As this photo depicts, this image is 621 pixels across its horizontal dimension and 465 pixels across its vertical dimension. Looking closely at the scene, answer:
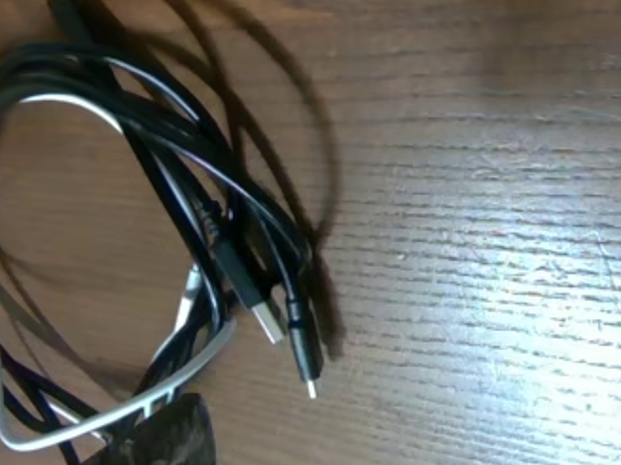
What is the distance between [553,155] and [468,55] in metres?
0.030

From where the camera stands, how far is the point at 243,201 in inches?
6.96

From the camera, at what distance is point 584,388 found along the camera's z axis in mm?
152

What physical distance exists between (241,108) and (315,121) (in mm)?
23

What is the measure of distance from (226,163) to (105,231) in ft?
0.237

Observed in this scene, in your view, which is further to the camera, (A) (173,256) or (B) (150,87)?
(A) (173,256)

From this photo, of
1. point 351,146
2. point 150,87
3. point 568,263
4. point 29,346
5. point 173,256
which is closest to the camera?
point 568,263

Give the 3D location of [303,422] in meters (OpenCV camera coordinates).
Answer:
(-0.001, 0.064, 0.211)

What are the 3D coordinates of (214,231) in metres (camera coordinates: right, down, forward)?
(-0.026, 0.000, 0.182)

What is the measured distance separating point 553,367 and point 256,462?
0.124m

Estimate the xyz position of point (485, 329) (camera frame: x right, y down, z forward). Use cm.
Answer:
(4.7, 2.6, 16.1)

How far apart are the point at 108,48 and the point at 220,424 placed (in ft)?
0.442

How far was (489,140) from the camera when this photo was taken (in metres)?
0.141

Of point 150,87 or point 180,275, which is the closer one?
point 150,87

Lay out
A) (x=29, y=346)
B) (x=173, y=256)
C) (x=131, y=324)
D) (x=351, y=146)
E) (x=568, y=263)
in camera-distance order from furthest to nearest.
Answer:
(x=29, y=346) > (x=131, y=324) > (x=173, y=256) > (x=351, y=146) > (x=568, y=263)

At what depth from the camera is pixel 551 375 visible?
0.155 metres

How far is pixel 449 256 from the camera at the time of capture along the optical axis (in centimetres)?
15.8

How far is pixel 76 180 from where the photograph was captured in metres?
0.223

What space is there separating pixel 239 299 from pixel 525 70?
0.116m

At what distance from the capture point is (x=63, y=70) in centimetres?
18.9

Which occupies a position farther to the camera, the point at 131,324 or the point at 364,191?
the point at 131,324

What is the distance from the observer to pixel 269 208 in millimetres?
172

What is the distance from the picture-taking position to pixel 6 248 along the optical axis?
0.259m
